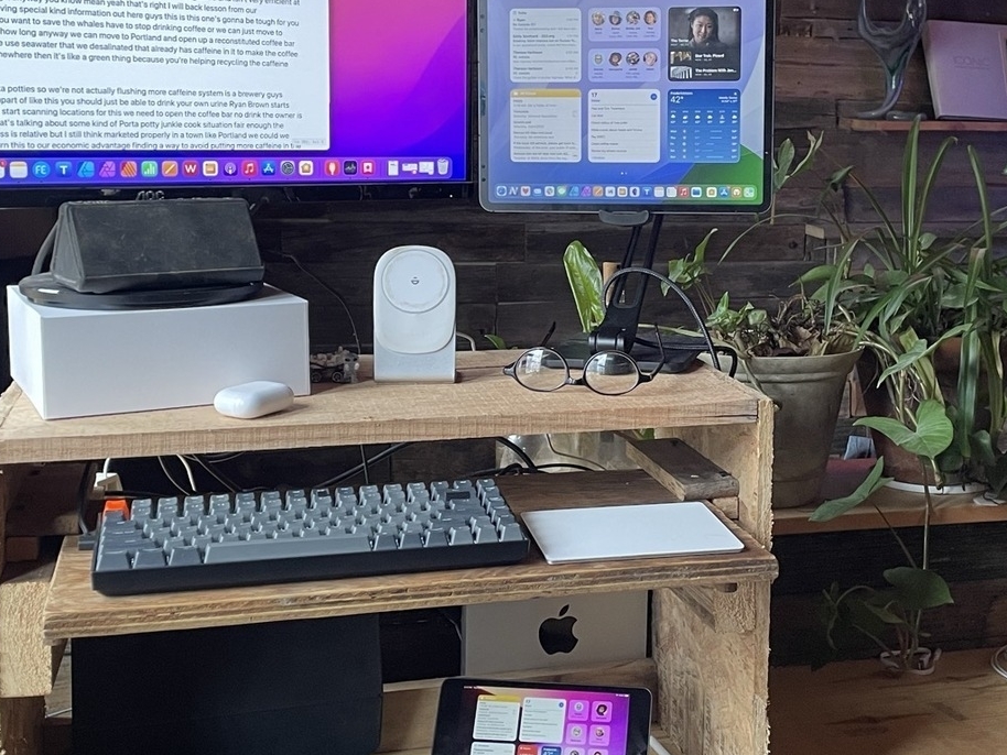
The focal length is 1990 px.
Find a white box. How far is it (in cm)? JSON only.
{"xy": [152, 353], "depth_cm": 148.6}
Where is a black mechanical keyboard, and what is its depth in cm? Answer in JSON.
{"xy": [304, 536], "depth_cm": 149.3}
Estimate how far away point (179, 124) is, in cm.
162.5
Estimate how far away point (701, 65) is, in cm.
170.7
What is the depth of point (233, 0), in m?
1.629
